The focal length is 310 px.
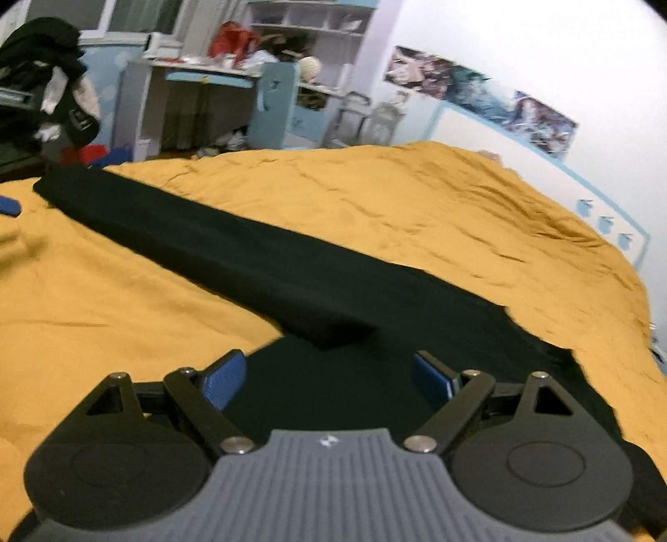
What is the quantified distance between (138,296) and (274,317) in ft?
0.46

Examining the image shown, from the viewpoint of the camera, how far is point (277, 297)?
0.32 meters

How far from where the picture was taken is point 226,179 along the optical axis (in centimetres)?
55.1

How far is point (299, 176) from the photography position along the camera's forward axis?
714 mm

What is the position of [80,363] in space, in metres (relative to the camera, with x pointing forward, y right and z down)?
(0.165, -0.180, 0.059)

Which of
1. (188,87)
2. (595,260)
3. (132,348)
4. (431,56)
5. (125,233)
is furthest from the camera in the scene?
(188,87)

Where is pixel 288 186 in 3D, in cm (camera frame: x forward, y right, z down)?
(63.8, -9.3, -19.9)

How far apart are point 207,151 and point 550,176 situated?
2.52 m

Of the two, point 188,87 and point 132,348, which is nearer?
point 132,348

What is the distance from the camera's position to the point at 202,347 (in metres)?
0.26

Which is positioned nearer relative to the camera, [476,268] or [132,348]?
[132,348]

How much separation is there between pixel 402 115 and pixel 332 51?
80.2 cm

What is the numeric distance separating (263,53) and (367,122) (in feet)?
3.56

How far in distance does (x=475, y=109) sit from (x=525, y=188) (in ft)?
2.14

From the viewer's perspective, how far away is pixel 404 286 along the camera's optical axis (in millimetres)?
469

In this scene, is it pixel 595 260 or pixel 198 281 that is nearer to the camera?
pixel 198 281

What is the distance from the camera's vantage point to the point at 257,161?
0.68 metres

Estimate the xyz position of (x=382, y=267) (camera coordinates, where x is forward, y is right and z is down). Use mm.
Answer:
(479, 76, -22)

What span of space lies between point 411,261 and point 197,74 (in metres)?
1.86

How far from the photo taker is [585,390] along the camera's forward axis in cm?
38.1

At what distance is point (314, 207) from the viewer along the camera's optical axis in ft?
1.96

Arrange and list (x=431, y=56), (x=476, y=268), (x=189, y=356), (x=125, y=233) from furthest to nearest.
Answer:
(x=431, y=56)
(x=476, y=268)
(x=125, y=233)
(x=189, y=356)

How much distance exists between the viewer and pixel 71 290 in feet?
0.68
